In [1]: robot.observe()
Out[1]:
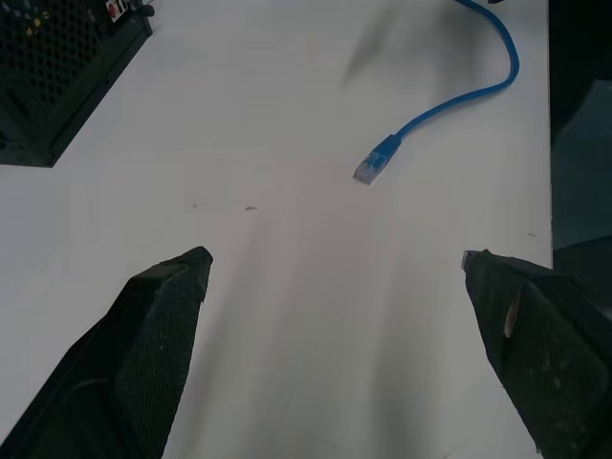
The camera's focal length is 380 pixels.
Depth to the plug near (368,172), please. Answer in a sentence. The distance from the camera to the plug near (368,172) is 0.226 m.
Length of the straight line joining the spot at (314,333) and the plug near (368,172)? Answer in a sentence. Between the spot at (314,333) and the plug near (368,172), the distance is 0.101 m.
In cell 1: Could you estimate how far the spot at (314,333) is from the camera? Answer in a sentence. The spot at (314,333) is at a depth of 0.179 m.
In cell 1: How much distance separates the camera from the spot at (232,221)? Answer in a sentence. Measured from the camera, the spot at (232,221) is 0.216 m away.
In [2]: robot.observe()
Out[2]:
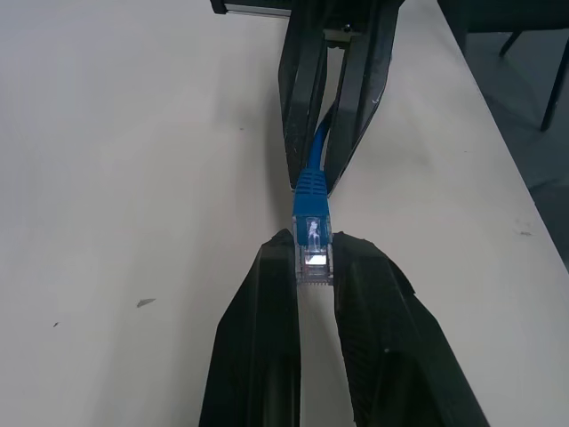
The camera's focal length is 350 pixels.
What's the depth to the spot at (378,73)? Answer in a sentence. The depth at the spot at (378,73) is 0.110 m.
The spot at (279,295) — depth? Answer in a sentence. The depth at the spot at (279,295) is 0.070 m.
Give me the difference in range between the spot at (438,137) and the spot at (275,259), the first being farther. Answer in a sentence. Behind the spot at (275,259), at a greater camera distance, sits the spot at (438,137), by 0.101 m.
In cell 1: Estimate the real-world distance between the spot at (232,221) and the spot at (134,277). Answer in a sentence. Measured point to point, the spot at (232,221) and the spot at (134,277) are 0.140 m apart.
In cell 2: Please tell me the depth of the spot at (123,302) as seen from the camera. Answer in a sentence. The range from the camera to the spot at (123,302) is 0.137 m.
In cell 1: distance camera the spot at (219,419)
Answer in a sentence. The distance from the camera to the spot at (219,419) is 0.158 m.
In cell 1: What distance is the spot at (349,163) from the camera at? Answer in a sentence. The camera's distance to the spot at (349,163) comes out to 0.239 m.
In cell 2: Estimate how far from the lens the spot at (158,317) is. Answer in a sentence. The spot at (158,317) has a depth from the camera of 0.133 m.
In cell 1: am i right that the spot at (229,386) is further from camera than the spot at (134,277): Yes.
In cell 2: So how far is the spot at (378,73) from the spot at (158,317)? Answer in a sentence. The distance of the spot at (378,73) from the spot at (158,317) is about 0.116 m.
